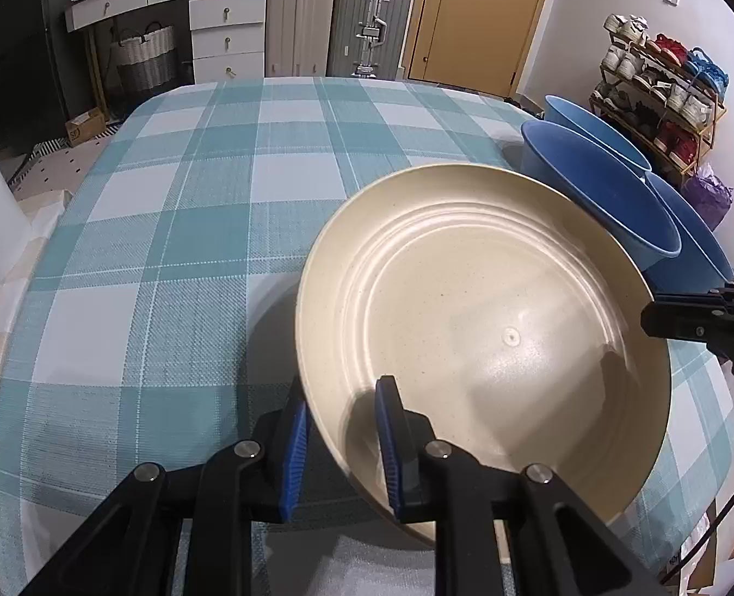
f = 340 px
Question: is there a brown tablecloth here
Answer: No

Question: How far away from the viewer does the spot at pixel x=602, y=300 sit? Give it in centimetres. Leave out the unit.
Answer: 20.2

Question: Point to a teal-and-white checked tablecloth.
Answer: x=180, y=240

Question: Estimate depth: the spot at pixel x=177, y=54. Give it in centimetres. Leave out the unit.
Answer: 135.1

